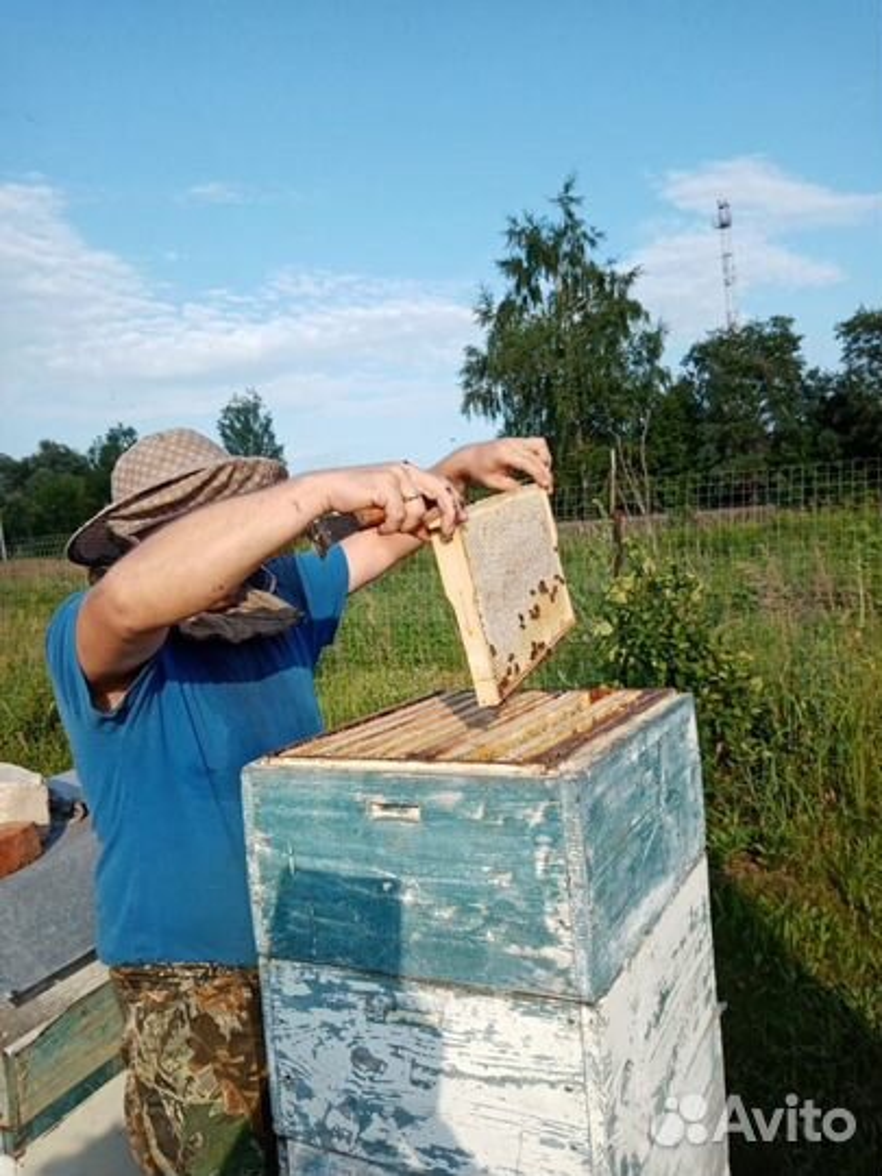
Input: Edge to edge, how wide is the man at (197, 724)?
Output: 0.41m
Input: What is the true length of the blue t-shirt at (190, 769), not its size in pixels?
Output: 0.69m
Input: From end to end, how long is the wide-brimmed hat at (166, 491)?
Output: 0.36m
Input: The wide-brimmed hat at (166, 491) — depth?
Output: 2.45m
